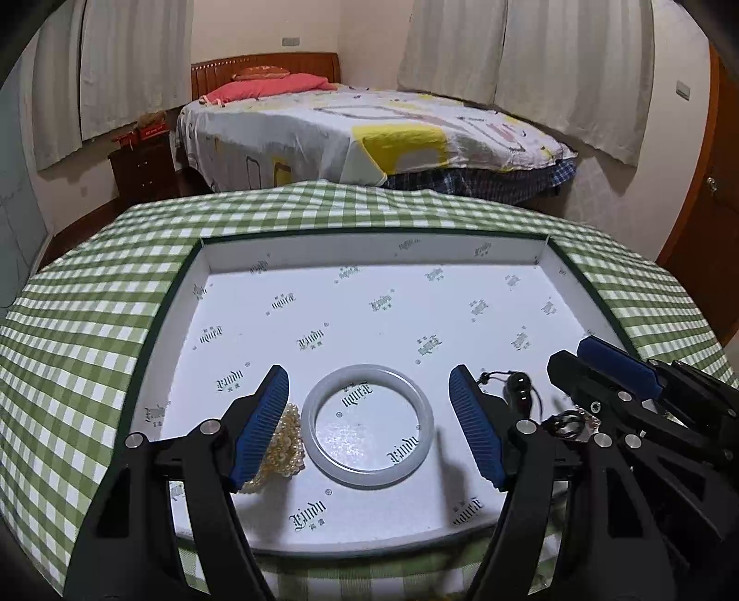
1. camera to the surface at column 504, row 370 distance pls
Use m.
About 0.172 m.
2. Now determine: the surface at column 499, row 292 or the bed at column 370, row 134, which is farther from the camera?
The bed at column 370, row 134.
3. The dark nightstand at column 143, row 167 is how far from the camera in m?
About 1.281 m.
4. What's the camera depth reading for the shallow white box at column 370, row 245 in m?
About 0.232 m.
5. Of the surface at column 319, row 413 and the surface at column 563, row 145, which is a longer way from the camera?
The surface at column 563, row 145.
